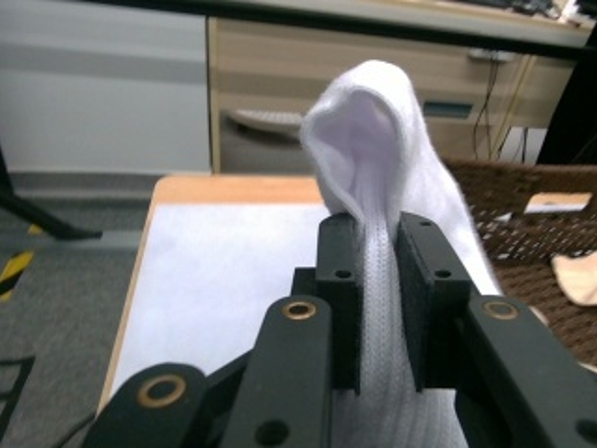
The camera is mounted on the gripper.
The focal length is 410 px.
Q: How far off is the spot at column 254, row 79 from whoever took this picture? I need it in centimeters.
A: about 142.3 cm
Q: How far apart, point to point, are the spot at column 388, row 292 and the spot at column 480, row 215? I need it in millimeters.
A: about 309 mm
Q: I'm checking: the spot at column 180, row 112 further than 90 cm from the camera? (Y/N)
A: Y
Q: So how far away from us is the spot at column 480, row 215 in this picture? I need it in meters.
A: about 0.362 m
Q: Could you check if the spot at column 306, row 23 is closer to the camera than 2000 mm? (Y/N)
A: Y
